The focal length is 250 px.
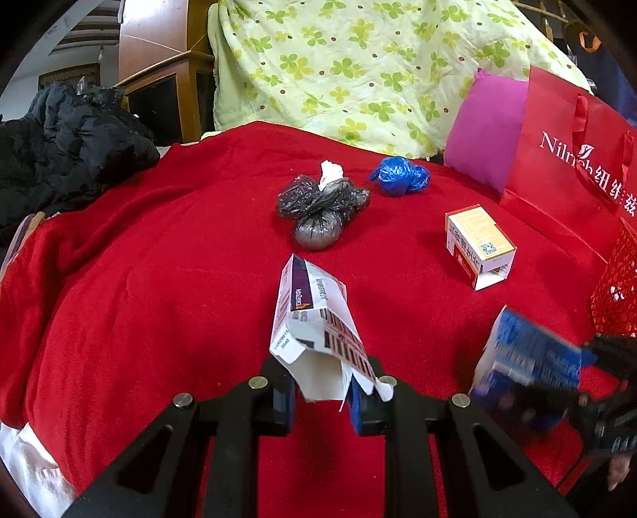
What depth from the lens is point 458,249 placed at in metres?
0.232

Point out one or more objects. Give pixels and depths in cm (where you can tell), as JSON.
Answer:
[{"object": "red basket", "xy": [617, 295]}, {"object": "red blanket", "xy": [139, 299], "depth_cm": 21.1}, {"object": "white carton", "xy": [315, 319]}]

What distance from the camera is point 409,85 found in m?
0.698

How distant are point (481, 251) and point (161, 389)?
297 mm

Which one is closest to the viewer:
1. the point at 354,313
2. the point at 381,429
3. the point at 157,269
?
the point at 381,429

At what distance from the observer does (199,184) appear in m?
0.453

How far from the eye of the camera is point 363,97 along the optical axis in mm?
735

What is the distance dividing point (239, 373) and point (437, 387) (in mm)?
145

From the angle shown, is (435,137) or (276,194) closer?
(276,194)

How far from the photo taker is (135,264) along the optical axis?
0.255m

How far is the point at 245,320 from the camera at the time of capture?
0.199 m

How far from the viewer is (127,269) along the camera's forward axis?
9.67 inches

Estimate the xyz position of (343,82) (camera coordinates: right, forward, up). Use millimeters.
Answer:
(97, 717, 728)

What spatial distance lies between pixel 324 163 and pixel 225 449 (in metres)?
0.361

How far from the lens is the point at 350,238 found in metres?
0.292

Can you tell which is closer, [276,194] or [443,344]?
[443,344]

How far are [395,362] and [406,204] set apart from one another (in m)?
0.273

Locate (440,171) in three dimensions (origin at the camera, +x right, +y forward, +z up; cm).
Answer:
(33.6, 56.9, 28.2)
